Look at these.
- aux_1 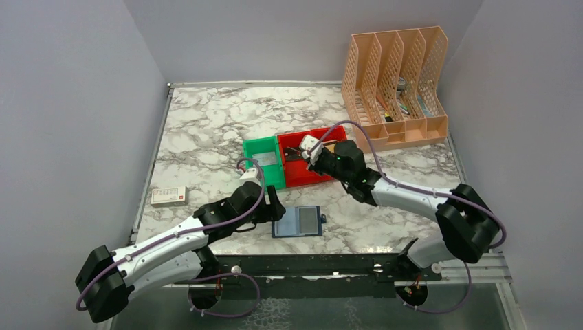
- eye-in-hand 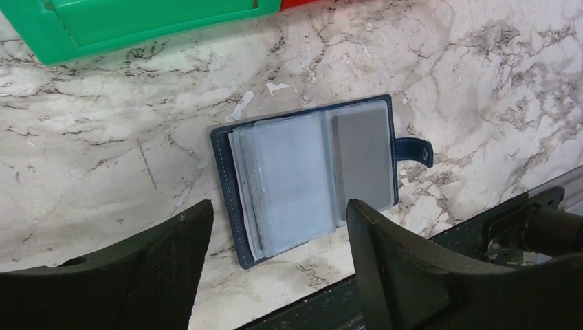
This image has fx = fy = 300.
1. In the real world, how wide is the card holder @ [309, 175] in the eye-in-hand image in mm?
96
